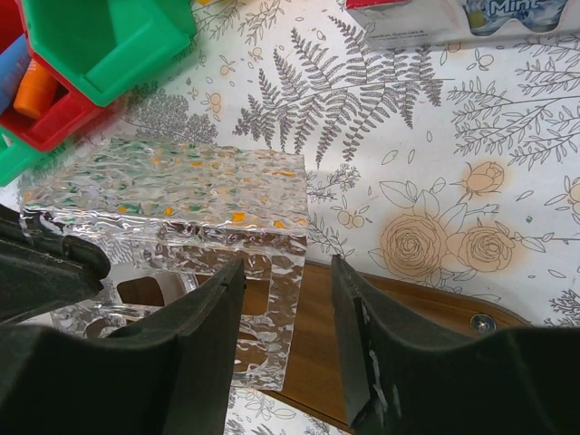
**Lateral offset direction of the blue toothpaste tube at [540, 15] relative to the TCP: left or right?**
right

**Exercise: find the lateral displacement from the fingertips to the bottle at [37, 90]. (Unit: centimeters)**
left by 25.5

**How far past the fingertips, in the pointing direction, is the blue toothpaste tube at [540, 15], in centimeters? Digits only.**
9.6

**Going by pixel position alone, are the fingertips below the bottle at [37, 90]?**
yes

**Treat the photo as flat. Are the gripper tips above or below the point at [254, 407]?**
above

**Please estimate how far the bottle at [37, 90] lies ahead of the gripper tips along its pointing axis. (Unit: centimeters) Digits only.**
24.7

